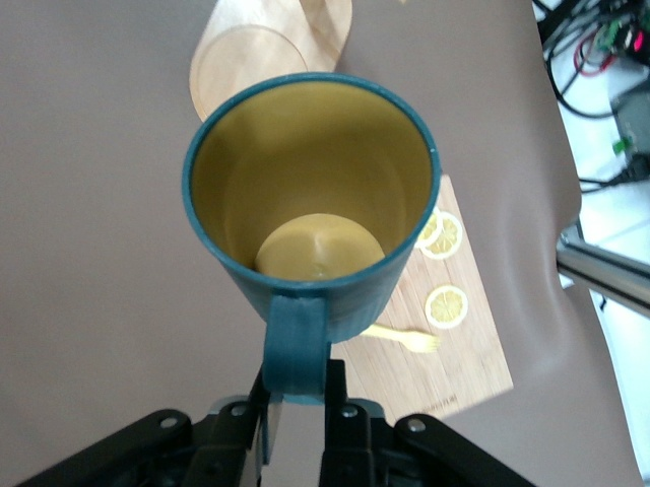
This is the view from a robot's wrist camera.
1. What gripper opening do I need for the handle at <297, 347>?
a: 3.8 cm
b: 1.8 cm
b
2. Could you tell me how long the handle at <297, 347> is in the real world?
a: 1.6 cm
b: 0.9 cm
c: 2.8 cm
c
